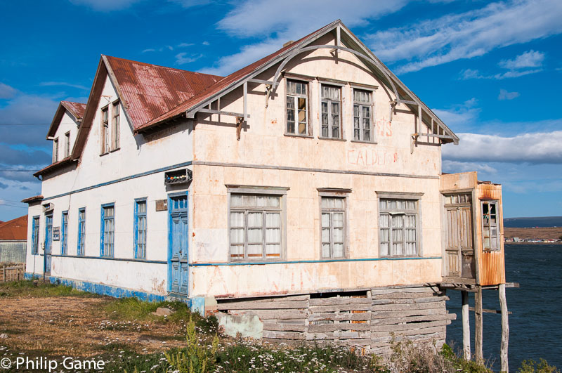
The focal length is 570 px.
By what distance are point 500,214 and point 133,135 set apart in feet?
37.8

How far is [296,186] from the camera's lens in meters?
15.8

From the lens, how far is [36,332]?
39.5ft

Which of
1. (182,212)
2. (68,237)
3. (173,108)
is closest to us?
(182,212)

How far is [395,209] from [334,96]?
406 centimetres

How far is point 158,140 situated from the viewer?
16.1 m

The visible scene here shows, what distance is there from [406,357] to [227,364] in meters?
6.15

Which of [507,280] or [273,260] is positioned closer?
[273,260]

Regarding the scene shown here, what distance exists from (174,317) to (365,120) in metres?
8.37

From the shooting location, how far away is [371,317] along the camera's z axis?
640 inches

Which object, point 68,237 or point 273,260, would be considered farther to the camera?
point 68,237

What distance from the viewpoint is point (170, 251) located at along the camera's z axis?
1530 cm

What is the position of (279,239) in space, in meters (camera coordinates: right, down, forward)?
(-0.05, 1.45, 15.55)

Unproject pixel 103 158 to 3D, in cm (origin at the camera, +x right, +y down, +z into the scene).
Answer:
(-626, -99, 1997)

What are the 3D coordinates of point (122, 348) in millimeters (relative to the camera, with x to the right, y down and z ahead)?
(-3008, 3068, 10750)

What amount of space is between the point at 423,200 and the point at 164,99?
9.07 metres

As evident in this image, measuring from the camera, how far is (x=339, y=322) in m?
15.9

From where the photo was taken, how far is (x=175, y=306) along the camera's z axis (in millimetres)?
14133

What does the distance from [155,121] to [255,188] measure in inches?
130

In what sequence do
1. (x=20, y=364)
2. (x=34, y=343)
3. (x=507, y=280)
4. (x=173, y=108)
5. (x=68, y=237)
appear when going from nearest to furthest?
1. (x=20, y=364)
2. (x=34, y=343)
3. (x=173, y=108)
4. (x=68, y=237)
5. (x=507, y=280)

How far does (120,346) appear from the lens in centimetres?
1087

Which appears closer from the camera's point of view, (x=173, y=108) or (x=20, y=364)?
(x=20, y=364)

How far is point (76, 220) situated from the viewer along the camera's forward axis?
22078 mm
